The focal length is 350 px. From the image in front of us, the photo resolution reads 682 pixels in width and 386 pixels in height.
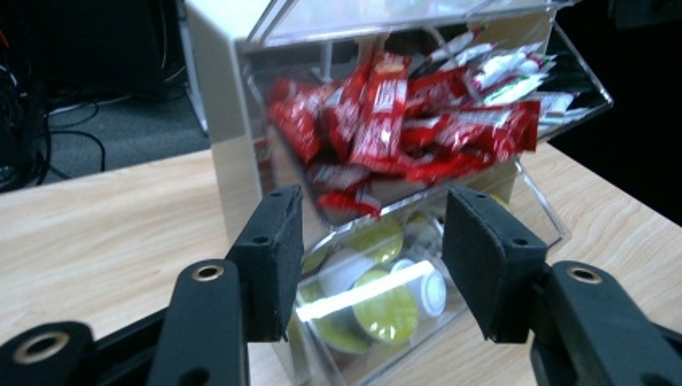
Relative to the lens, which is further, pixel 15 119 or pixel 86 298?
pixel 15 119

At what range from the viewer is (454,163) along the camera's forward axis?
168 mm

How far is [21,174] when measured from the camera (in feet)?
4.10

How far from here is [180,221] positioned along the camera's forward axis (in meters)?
0.39

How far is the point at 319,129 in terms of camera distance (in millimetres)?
160

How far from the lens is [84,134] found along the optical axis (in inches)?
58.55

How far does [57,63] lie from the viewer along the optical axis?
1.48 metres

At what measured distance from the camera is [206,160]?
1.546ft

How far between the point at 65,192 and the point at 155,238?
0.14m

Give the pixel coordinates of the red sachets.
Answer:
[402, 127]

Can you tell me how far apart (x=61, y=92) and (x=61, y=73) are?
5.21 inches

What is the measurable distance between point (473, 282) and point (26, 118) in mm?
1783

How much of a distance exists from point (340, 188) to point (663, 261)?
493 mm

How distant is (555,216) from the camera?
0.33m

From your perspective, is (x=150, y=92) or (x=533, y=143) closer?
(x=533, y=143)

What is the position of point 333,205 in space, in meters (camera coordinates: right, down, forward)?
(-0.003, 0.005, 0.142)

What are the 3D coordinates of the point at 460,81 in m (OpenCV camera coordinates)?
(0.067, -0.063, 0.195)

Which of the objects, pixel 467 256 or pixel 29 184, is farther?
pixel 29 184
